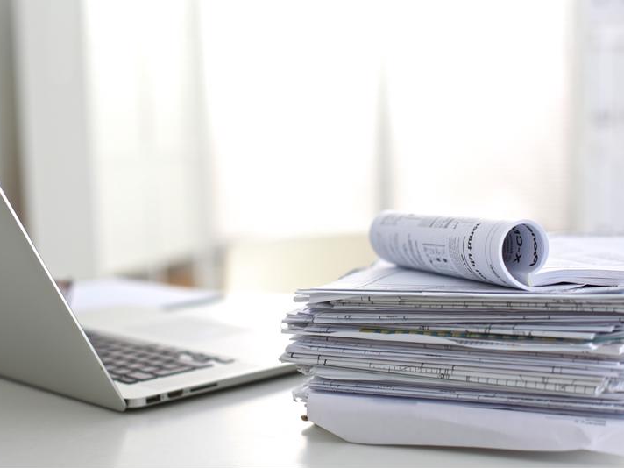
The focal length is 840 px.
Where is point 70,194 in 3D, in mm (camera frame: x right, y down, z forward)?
(-863, -143, 2990)

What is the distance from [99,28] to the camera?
124 inches

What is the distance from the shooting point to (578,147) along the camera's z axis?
10.0ft

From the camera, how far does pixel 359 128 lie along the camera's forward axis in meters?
3.89

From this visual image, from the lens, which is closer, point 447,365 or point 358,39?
point 447,365

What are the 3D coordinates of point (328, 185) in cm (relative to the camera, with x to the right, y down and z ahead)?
(8, -23, 395)

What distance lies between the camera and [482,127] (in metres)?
3.65

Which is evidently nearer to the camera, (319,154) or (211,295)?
(211,295)

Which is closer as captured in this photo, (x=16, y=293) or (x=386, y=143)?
(x=16, y=293)

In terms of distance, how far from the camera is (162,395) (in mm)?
762

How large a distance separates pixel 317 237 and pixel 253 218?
1.95 meters

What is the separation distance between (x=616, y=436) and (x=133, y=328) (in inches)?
27.9

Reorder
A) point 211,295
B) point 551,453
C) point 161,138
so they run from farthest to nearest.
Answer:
1. point 161,138
2. point 211,295
3. point 551,453

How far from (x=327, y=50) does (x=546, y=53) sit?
3.23 ft

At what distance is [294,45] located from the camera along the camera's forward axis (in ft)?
12.6

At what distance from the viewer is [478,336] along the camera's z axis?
61 centimetres

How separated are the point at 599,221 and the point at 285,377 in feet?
7.90

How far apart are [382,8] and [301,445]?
341cm

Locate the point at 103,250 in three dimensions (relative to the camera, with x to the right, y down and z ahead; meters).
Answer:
(-0.79, 0.06, 3.19)

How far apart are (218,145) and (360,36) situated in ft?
2.71

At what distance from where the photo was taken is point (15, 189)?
118 inches

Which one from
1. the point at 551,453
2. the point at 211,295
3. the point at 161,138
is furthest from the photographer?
the point at 161,138

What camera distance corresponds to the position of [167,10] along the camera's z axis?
139 inches
